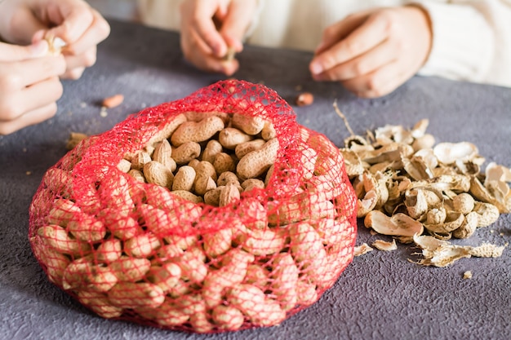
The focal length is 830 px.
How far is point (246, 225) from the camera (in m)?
0.604
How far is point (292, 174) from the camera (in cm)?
63.3
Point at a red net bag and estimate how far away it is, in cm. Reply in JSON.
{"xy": [197, 215], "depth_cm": 60.3}
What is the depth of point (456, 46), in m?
0.902
